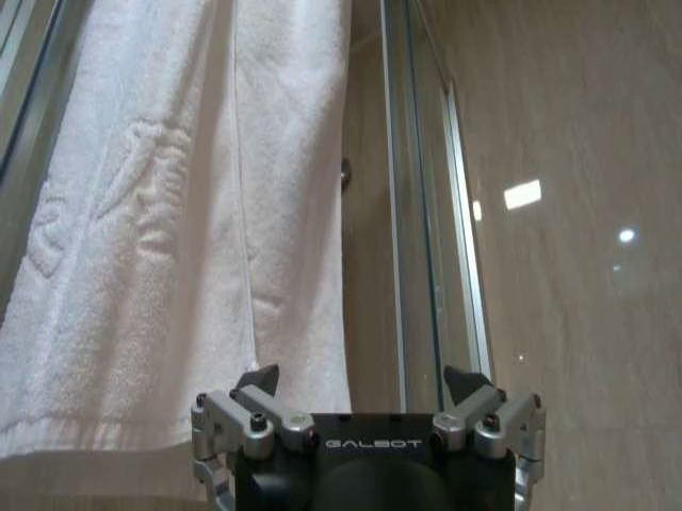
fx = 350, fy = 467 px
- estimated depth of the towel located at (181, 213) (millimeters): 320
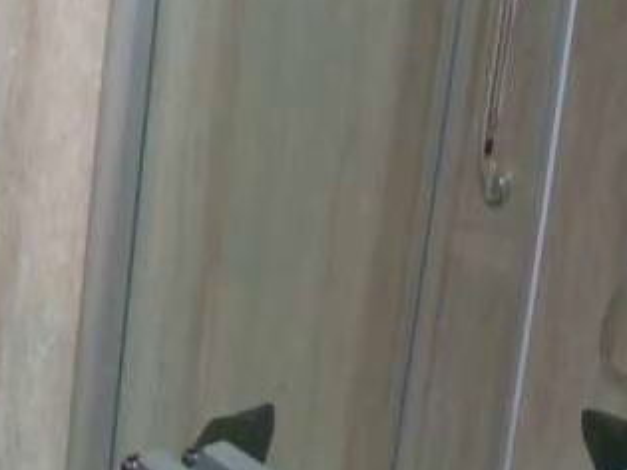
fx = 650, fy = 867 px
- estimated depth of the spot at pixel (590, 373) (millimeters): 1194
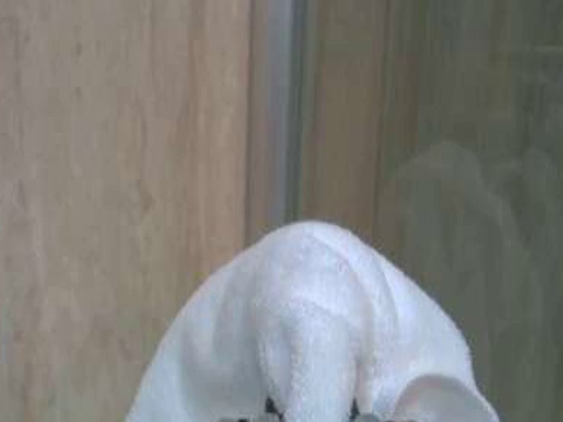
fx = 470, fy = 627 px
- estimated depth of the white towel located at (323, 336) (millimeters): 166
